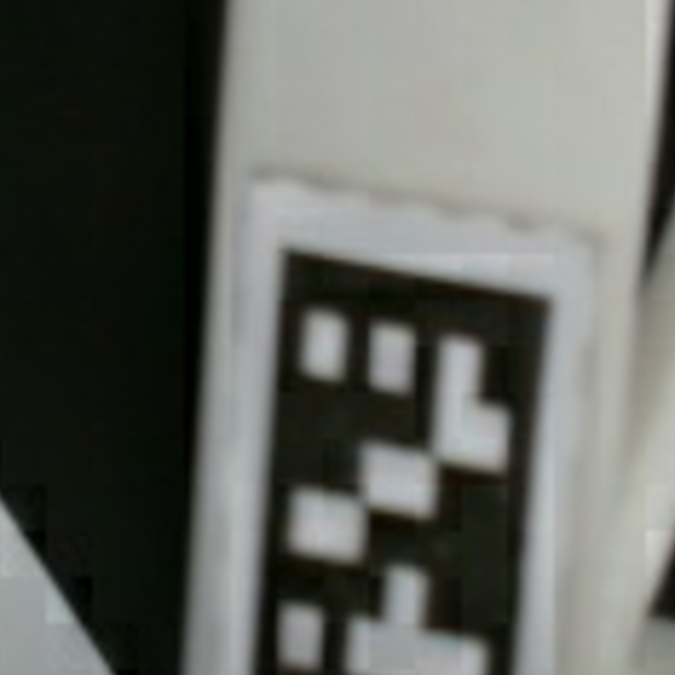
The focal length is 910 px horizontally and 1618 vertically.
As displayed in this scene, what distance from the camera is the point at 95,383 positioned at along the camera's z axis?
97 mm

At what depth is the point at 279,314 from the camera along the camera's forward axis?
62 millimetres

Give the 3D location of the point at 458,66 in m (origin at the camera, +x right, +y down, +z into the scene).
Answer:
(0.008, -0.010, 0.062)

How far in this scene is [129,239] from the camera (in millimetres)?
96

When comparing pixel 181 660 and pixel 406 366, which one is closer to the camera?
pixel 406 366

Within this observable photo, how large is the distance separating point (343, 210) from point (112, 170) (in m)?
0.04

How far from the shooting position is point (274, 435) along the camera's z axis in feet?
0.20

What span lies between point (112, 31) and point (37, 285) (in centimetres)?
1.7

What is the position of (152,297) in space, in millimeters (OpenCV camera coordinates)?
(-20, -2, 96)

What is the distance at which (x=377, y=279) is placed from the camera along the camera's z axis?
0.06m

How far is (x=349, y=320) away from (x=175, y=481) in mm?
41

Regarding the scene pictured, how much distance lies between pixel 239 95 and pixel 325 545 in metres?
0.02

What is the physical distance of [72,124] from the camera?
95 millimetres

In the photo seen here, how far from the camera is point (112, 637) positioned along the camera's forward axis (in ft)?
0.32

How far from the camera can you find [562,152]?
0.06 m

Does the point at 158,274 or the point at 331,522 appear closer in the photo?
the point at 331,522

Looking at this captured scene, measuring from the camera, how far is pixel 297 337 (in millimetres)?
62

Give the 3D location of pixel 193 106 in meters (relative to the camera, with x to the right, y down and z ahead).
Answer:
(-0.015, -0.014, 0.095)

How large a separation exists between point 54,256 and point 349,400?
0.05 meters

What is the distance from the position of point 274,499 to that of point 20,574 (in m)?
0.05
